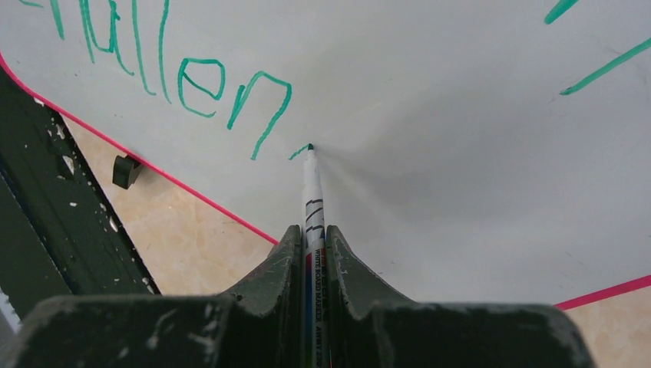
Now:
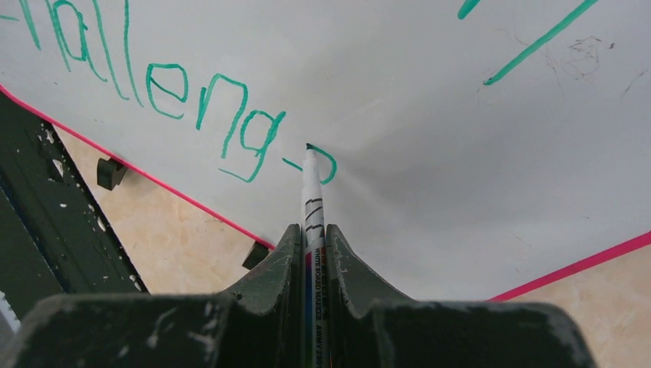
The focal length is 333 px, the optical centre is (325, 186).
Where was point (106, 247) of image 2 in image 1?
[118, 248]
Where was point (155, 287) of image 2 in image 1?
[169, 290]
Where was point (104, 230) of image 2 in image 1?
[116, 230]
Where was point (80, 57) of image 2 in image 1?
[107, 48]
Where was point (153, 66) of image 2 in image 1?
[189, 60]
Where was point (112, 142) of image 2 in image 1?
[131, 139]
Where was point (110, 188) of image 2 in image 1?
[125, 186]
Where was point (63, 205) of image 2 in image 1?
[73, 204]
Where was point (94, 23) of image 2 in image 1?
[128, 13]
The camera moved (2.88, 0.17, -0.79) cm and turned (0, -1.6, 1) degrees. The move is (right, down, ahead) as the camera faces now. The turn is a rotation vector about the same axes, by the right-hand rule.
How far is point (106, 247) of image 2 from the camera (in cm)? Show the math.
Match in image 1: (118, 248)
Lens distortion: small
Corrected for the turn = (118, 248) rotated by (0, 1.6, -1) degrees = (132, 250)
Parallax in x = 132 - 106 = 26 px
Pixels from centre = 132 - 325 = -193 px
Depth = (focal length · move right - pixels from centre · move ahead) / parallax = (333 · 2.88 - (-193) · (-0.79)) / 26 = (959.04 - 152.47) / 26 = 806.57 / 26 = 31.0 cm
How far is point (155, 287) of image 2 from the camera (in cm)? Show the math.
Match in image 1: (169, 290)
Lens distortion: small
Corrected for the turn = (169, 290) rotated by (0, 1.6, -1) degrees = (182, 291)
Parallax in x = 182 - 155 = 27 px
Pixels from centre = 182 - 325 = -143 px
Depth = (focal length · move right - pixels from centre · move ahead) / parallax = (333 · 2.88 - (-143) · (-0.79)) / 27 = (959.04 - 112.97) / 27 = 846.07 / 27 = 31.3 cm
